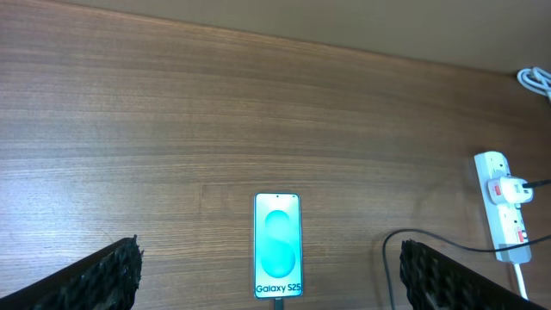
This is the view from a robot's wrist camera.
Query: how much to nudge the hand left or right for the phone
Result: right by 4mm
Query: Determine if the end effector, advanced 100mm along its pointing direction, would still be short of the phone.
Result: yes
